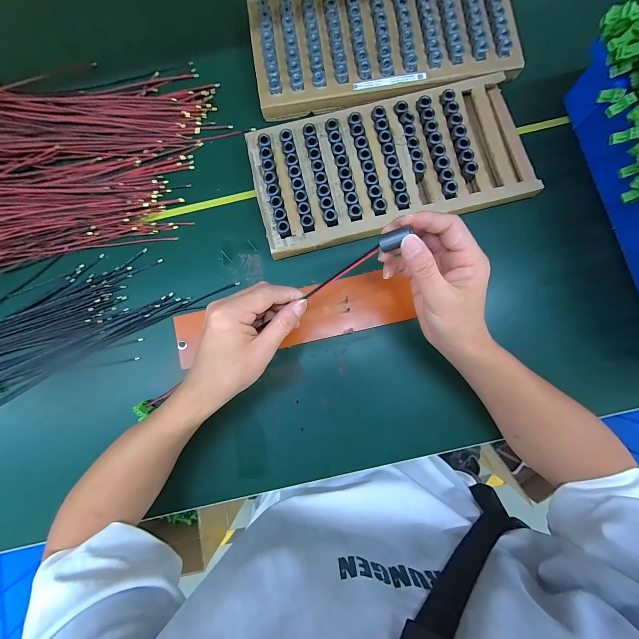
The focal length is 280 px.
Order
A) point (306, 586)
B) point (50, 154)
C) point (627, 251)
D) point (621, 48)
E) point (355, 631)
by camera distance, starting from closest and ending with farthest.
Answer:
point (355, 631) → point (306, 586) → point (621, 48) → point (627, 251) → point (50, 154)

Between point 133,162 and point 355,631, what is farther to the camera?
point 133,162

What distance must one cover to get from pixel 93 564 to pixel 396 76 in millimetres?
647

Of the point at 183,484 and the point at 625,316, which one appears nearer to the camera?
the point at 183,484

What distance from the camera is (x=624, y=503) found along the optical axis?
253 millimetres

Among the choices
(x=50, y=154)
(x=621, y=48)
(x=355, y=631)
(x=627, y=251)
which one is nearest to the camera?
(x=355, y=631)

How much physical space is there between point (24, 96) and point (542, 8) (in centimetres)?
88.5

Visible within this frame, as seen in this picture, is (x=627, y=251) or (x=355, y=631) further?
(x=627, y=251)

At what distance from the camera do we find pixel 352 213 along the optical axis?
14.08 inches

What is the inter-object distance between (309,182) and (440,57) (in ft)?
0.812

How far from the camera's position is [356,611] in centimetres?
19.2

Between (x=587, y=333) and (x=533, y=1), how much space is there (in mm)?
653

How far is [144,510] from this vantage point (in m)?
0.318

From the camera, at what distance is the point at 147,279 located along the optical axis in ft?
1.271

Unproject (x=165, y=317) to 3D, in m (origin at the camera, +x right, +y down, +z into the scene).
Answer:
(-0.208, -0.003, 0.377)

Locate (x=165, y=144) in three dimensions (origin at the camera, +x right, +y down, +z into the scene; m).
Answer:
(-0.225, -0.256, 0.409)

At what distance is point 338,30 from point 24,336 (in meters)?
0.604

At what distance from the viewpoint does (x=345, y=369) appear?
0.371m

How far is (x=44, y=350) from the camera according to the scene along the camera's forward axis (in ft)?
1.258

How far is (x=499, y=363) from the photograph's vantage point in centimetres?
27.7

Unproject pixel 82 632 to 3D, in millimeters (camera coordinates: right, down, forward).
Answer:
(-172, 227, 202)

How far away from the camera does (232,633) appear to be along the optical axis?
0.189 m

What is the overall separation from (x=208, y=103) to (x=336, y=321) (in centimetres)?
37.2
